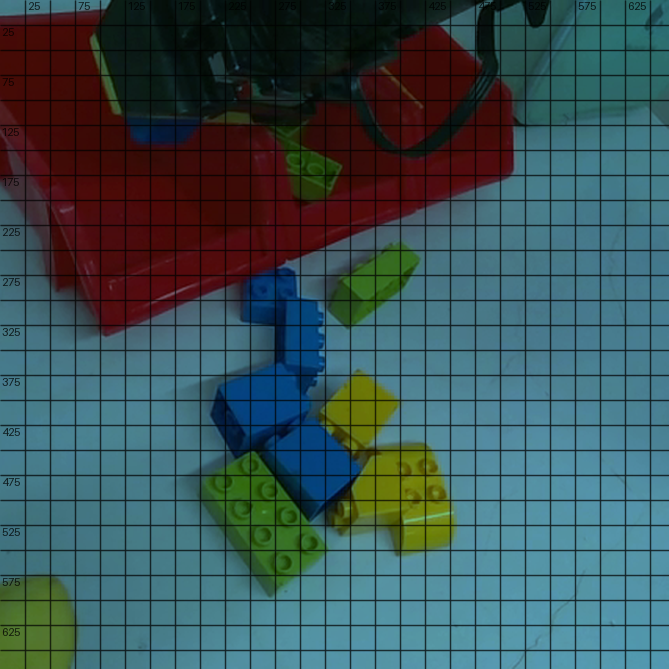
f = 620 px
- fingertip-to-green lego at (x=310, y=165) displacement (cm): left: 4.7, then up: 1.7, then forward: 38.8
